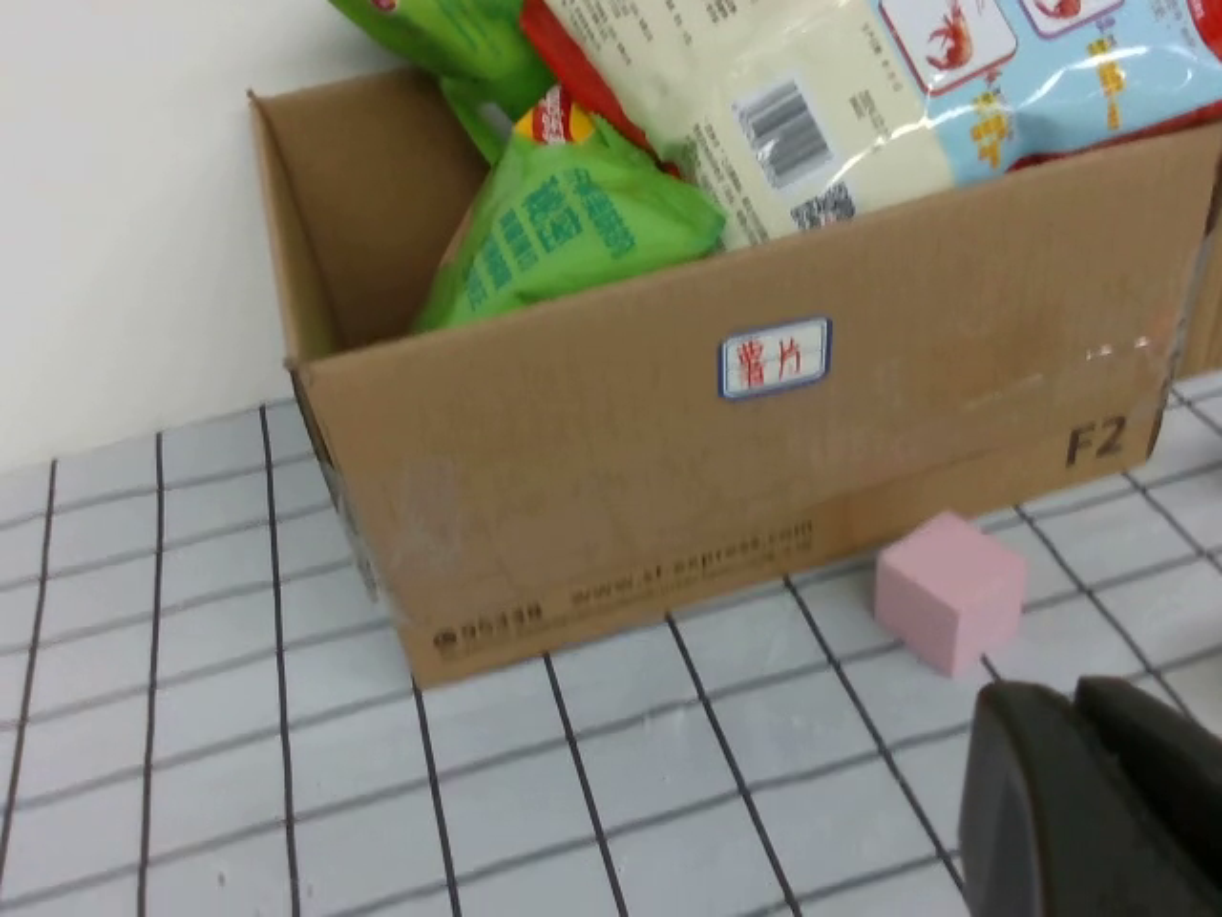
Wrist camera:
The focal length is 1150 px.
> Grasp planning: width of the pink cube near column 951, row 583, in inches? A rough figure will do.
2
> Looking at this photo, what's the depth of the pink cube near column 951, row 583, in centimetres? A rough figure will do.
38
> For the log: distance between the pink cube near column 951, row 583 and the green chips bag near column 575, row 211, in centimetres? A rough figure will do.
17
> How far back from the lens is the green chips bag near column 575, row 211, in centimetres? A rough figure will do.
36
